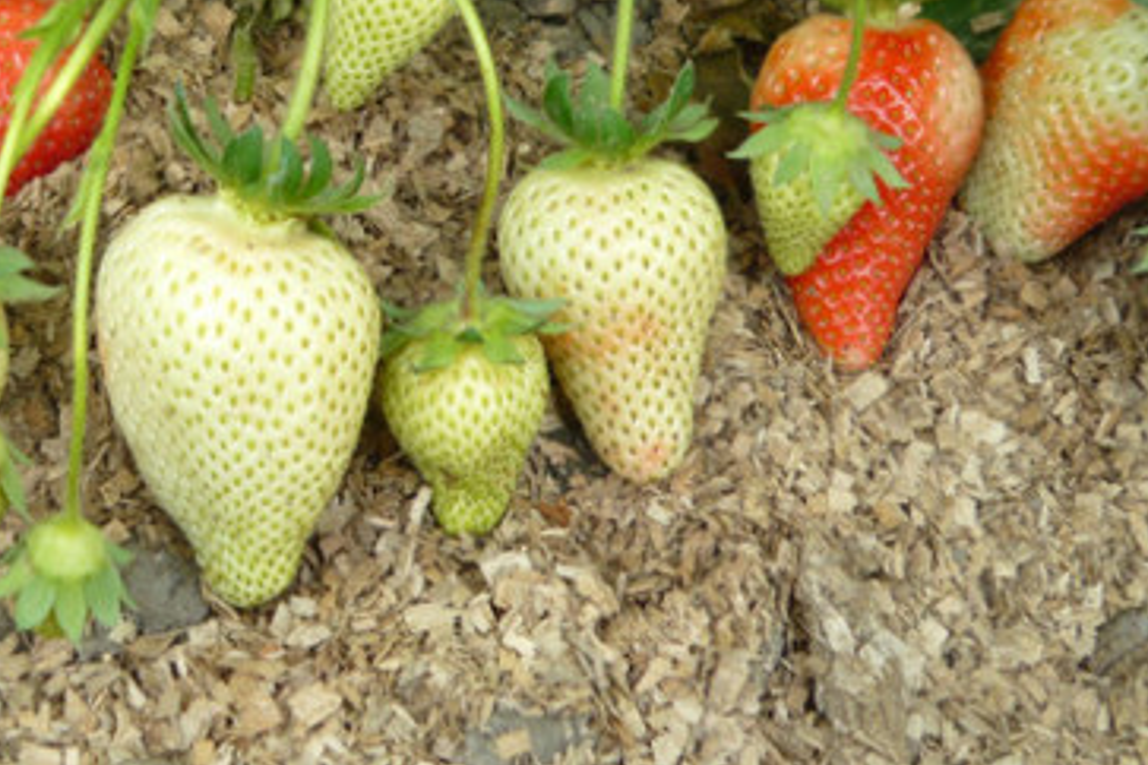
Q1. Measure the straight-line distance from the strawberry calyx at (267, 169) to the strawberry at (241, 349). Measure in centimeters. Leave out the unit.
A1. 2.3

Q2. Which is more close to camera, the strawberry at (241, 349) or pixel (918, 422)?
A2. strawberry at (241, 349)

Q3. By what amount is the red strawberry at (896, 109) deeper than the green sepal at (64, 580) (centimeters)? Leave out the unit.
A3. 6.6

